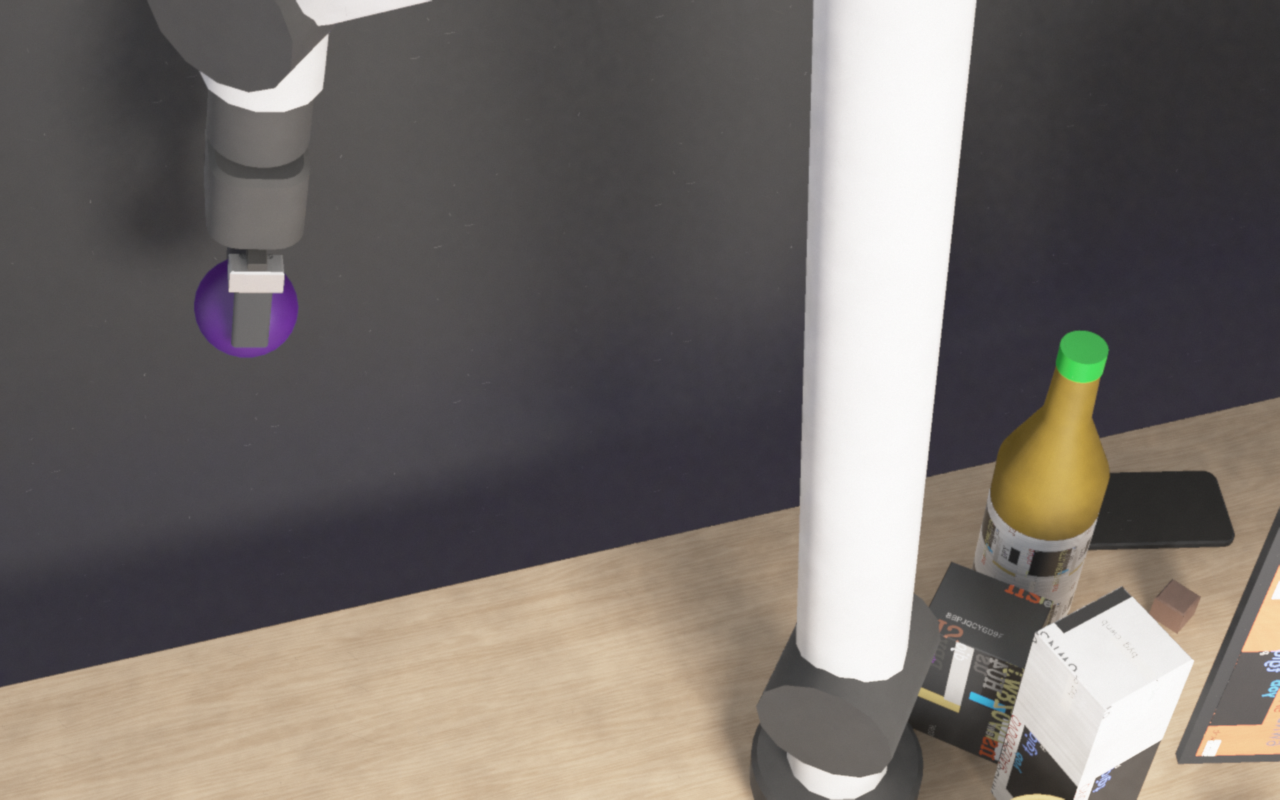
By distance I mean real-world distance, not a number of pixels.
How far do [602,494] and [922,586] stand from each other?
35.5cm

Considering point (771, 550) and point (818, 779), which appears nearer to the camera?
point (818, 779)

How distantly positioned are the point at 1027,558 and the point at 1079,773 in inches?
6.51

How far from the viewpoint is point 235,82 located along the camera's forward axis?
0.944 meters

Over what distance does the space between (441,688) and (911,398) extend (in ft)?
1.728

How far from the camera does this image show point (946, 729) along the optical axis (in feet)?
4.074

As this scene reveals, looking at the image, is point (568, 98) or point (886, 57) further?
point (568, 98)

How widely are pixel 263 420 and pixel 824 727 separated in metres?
0.552

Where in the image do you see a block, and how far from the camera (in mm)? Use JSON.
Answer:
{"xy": [1174, 606], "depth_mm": 1304}

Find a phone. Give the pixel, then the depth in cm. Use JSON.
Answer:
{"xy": [1162, 512], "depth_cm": 138.7}

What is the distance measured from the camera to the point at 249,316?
109.0 cm

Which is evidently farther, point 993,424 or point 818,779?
point 993,424

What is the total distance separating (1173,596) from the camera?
131.0cm

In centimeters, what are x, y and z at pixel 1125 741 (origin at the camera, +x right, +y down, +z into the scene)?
(30.8, 21.6, 110.0)

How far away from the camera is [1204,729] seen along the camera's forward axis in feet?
3.580

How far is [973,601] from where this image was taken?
1.188 metres

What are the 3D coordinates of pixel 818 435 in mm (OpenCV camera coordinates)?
(97, 19, 938)

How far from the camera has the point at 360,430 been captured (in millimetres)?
1440

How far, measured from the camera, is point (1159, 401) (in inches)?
67.99
